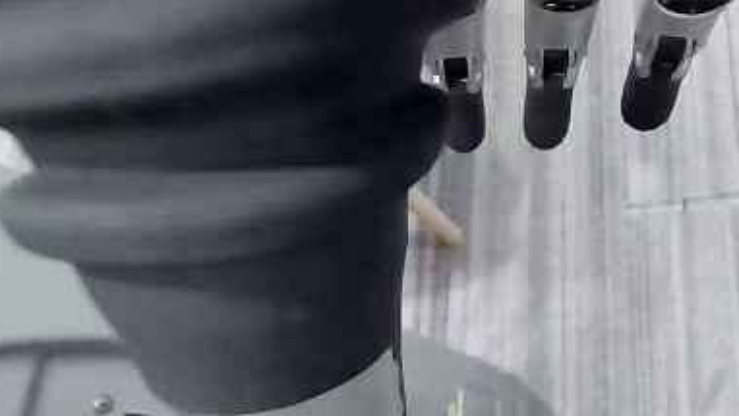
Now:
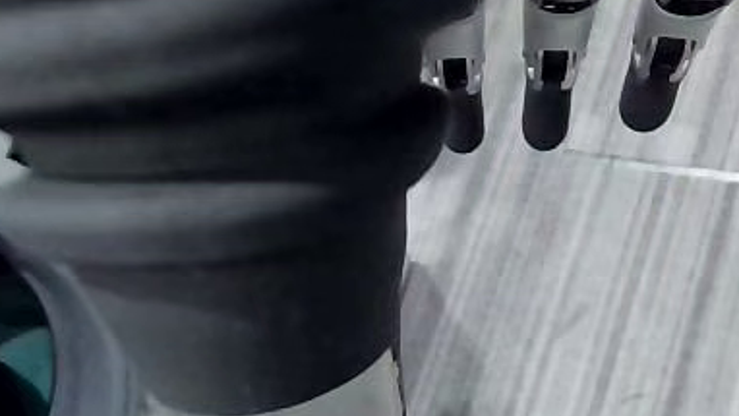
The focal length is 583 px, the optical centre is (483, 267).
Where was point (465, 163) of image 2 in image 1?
[518, 247]
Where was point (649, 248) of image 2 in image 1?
out of view
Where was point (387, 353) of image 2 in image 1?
on the gripper
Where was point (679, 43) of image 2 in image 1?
on the gripper
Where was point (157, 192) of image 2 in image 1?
on the gripper
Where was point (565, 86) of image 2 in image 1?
on the gripper
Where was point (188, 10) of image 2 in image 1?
on the gripper
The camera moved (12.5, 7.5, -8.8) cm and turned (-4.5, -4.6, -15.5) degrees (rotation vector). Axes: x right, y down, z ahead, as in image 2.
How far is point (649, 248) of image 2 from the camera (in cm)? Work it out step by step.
Same point in image 1: out of view, so can't triangulate
Depth by eye ~ 61.1 cm
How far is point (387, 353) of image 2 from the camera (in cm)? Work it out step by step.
Same point in image 1: it moves with the camera, so can't triangulate
Depth by eye ~ 8.1 cm
